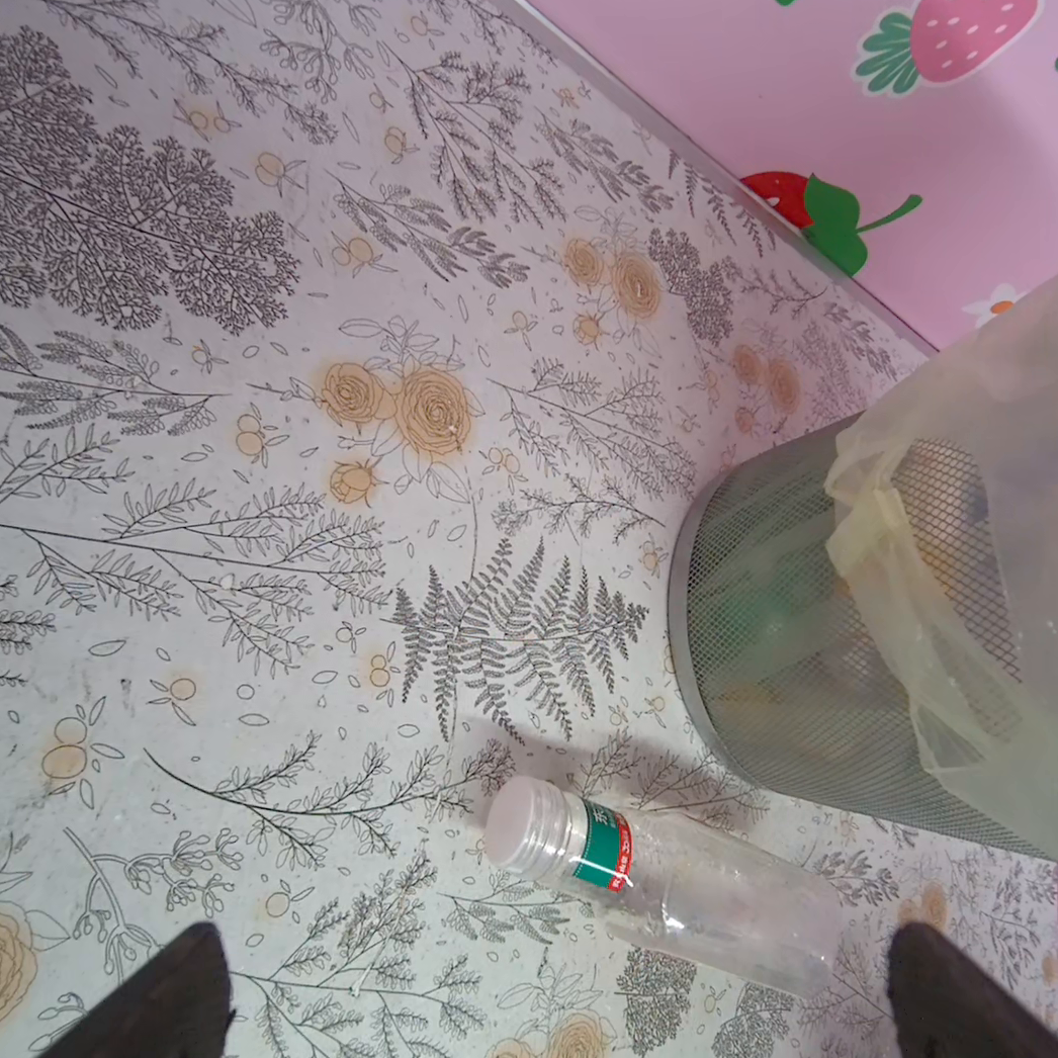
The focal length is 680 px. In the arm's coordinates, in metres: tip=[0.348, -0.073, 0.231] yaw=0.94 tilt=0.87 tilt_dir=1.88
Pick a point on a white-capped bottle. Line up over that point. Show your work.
White-capped bottle: pixel (690, 892)
Where the gripper would land: (255, 795)
Gap right in the picture: about 0.178 m
Gap up in the picture: about -0.047 m
Picture right, in the arm's axes = (cos(yaw), sin(yaw)) = (cos(0.94), sin(0.94)) = (0.590, 0.808)
Picture up, in the arm's axes = (-sin(yaw), cos(yaw)) = (-0.808, 0.590)
Move = gap right * picture right + gap up * picture up = 0.178 * (0.590, 0.808) + (-0.047) * (-0.808, 0.590) = (0.143, 0.116) m
Goal = tip + move = (0.348, -0.073) + (0.143, 0.116) = (0.491, 0.043) m
Length of the move = sqrt(0.143^2 + 0.116^2) = 0.184 m
Lined up before moving (within 0.02 m)? 0.184 >= 0.02, so no
